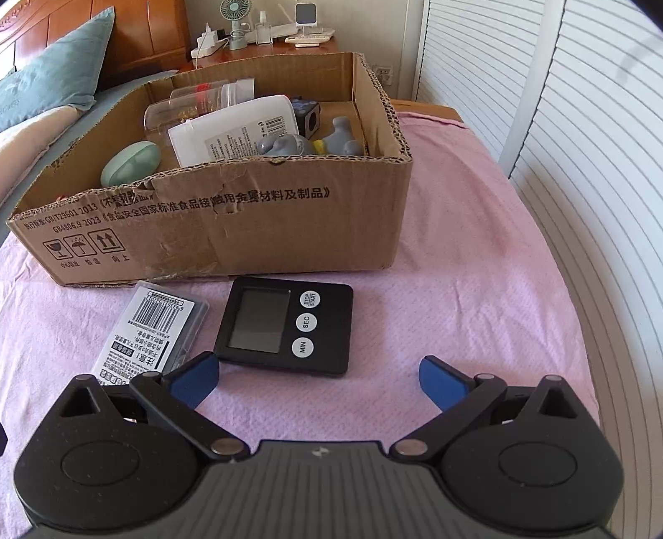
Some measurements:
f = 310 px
black digital timer position in the image: (285, 326)
the white bottle seen at (235, 131) depth from viewpoint: 17 centimetres
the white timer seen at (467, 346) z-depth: Not in frame
cardboard box (x, y): (256, 223)
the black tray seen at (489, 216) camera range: Not in frame
